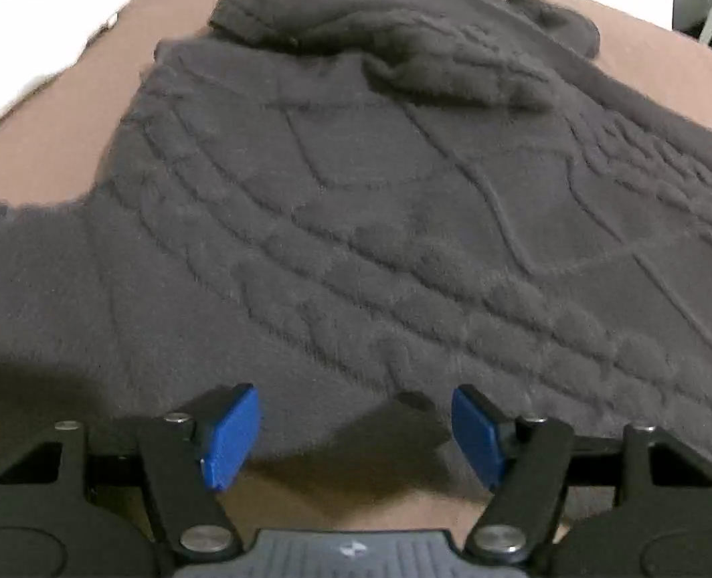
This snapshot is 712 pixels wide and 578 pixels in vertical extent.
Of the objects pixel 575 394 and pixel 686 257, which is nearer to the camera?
pixel 575 394

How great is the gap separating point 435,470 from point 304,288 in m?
0.084

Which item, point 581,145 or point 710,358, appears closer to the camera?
point 710,358

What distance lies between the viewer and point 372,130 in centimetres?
24.6

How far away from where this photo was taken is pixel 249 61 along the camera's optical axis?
28.3 centimetres

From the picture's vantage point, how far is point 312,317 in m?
0.187

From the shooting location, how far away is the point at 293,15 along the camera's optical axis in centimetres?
28.4

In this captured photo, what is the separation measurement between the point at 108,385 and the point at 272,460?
0.065 m

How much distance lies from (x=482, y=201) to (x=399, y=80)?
8.9cm

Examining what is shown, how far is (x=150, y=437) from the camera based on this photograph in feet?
0.301

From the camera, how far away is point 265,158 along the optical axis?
9.14 inches

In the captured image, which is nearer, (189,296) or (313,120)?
(189,296)

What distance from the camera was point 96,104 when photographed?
29.4 cm

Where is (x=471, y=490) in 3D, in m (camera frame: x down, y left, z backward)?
(0.068, -0.039, -0.156)

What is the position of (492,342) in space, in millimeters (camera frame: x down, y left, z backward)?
(20, -51, -183)

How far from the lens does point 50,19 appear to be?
1.008 feet

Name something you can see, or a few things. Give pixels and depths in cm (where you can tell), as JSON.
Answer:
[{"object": "dark grey cable-knit sweater", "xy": [378, 186]}, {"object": "brown sheet", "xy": [9, 150], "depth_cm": 26.1}]

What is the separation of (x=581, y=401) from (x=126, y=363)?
16.8 centimetres
